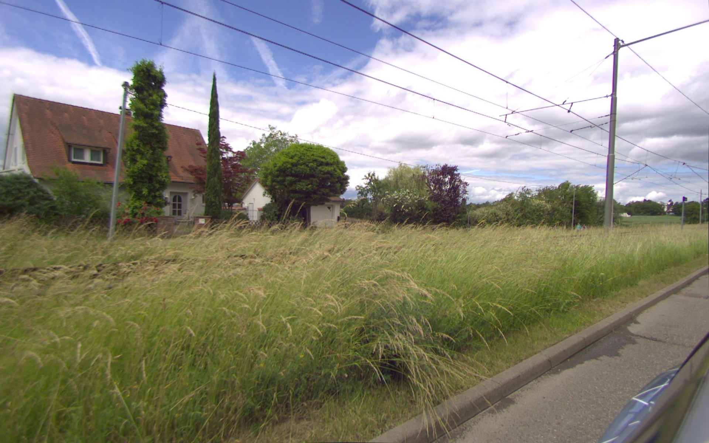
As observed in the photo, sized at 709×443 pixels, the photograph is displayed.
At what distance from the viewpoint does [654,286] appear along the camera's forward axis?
7617 mm

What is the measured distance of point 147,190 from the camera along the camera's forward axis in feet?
62.3

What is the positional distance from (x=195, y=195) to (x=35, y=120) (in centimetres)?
1082

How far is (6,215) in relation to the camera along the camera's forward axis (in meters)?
15.3

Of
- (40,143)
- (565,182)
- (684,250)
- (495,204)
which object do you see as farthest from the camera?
(565,182)

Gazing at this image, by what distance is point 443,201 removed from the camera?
3383 centimetres

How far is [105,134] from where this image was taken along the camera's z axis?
89.0ft

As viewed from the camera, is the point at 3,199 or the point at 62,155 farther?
the point at 62,155

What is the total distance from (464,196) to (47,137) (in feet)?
107

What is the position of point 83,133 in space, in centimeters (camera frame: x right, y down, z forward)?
(-1855, -564, 2552)

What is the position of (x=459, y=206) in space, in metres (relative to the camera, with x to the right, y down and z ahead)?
(10.53, -1.03, 35.16)

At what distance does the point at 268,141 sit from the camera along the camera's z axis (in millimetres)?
43114

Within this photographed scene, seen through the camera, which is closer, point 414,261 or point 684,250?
point 414,261

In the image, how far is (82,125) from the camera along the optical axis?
26271 mm

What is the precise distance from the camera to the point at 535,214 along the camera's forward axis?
44.9 meters

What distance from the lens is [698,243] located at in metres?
15.2

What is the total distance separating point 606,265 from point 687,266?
19.8ft

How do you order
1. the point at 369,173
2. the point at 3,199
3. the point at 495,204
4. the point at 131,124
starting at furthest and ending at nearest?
the point at 495,204, the point at 369,173, the point at 131,124, the point at 3,199

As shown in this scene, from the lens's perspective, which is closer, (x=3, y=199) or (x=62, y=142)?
(x=3, y=199)

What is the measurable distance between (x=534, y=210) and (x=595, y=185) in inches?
703

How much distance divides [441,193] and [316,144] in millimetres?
13992

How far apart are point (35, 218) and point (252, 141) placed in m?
29.4

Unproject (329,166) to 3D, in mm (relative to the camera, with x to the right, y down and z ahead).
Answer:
(-1275, -3129, 23603)
